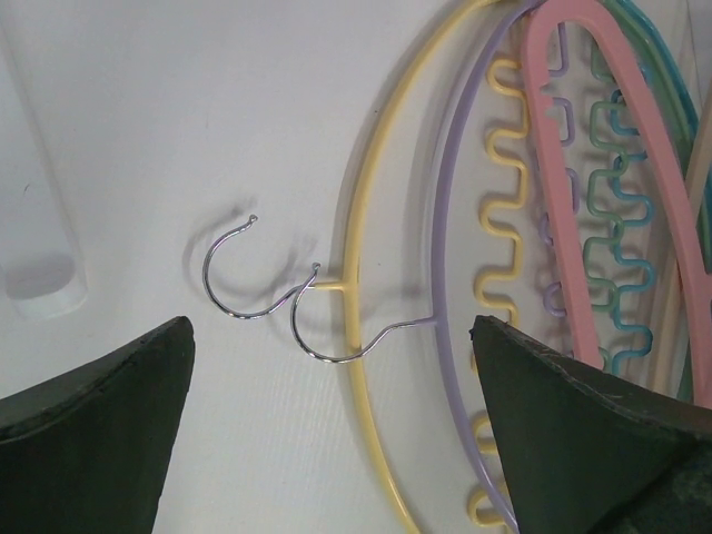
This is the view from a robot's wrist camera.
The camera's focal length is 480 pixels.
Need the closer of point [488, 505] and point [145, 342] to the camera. point [145, 342]
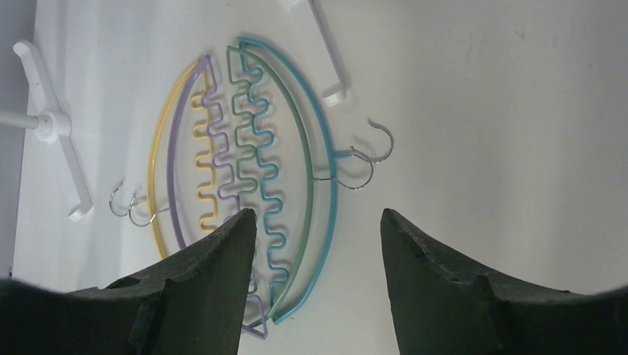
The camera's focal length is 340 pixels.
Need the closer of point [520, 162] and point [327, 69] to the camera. point [520, 162]
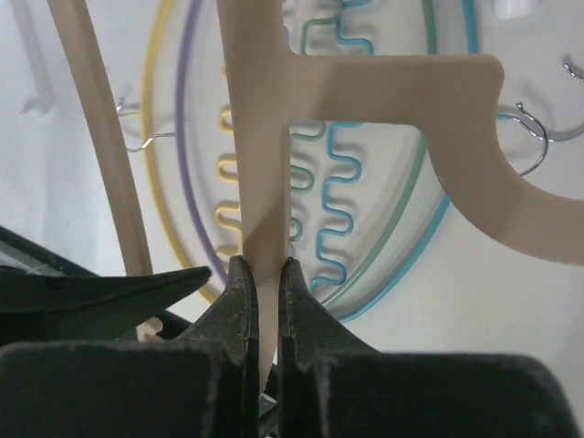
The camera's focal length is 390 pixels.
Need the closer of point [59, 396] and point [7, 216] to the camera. point [59, 396]
